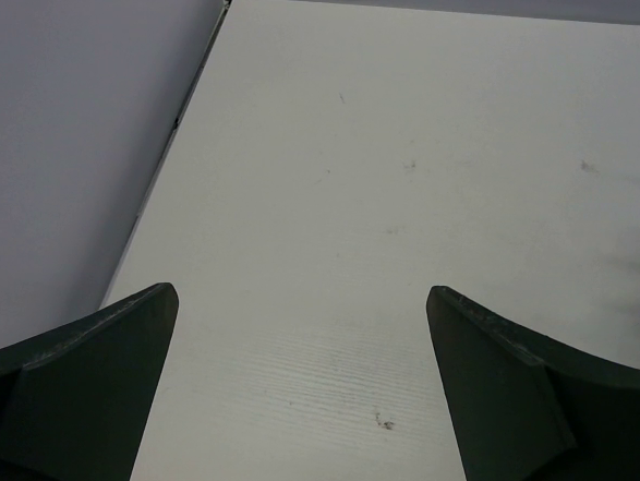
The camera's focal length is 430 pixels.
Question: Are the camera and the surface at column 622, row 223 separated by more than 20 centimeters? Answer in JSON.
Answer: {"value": true}

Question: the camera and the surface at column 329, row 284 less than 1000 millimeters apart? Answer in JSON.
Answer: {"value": true}

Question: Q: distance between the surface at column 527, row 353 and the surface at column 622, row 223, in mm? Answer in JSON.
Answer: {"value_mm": 443}

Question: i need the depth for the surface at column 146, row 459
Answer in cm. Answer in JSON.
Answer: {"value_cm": 35.3}

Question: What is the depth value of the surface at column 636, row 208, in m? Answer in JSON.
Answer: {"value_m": 0.442}

